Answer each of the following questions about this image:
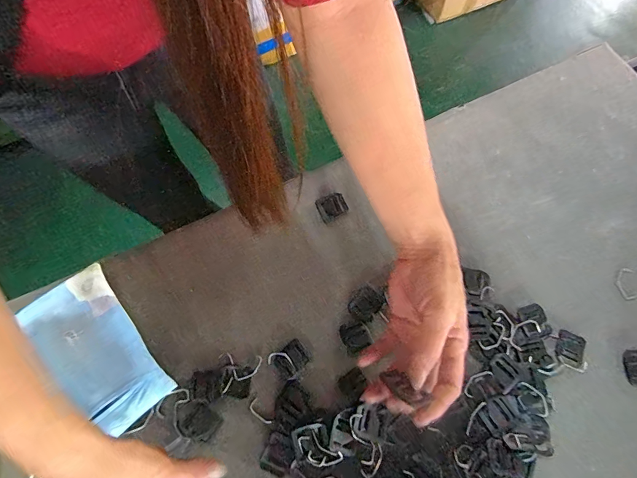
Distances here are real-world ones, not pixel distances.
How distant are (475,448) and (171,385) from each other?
0.302 meters

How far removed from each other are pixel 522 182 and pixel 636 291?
0.174 metres

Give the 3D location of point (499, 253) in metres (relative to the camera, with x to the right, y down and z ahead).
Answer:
(0.217, 0.017, 0.447)

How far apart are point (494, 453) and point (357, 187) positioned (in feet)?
1.024

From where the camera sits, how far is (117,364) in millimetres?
359

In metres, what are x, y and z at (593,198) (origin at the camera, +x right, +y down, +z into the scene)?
(0.349, -0.051, 0.474)

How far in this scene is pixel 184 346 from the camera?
1.293 ft

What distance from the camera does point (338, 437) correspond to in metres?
0.356

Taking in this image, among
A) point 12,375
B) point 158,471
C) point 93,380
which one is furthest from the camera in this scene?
point 93,380

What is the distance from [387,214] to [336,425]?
209 millimetres

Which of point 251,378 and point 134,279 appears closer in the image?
point 251,378

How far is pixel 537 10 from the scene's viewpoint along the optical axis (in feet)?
4.850

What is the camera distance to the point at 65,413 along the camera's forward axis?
0.249 meters

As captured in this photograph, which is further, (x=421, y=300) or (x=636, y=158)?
(x=636, y=158)

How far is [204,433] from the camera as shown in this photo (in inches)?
14.28

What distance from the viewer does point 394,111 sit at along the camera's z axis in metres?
0.287

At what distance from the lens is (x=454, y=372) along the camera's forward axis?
0.286m

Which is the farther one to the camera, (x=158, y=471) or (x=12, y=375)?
(x=158, y=471)

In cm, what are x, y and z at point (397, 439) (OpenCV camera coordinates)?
(7.7, 19.5, 36.3)

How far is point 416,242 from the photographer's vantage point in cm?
30.8

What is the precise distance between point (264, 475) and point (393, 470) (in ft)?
0.398

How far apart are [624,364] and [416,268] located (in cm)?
28.3

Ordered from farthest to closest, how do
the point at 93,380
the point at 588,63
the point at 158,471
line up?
the point at 588,63, the point at 93,380, the point at 158,471
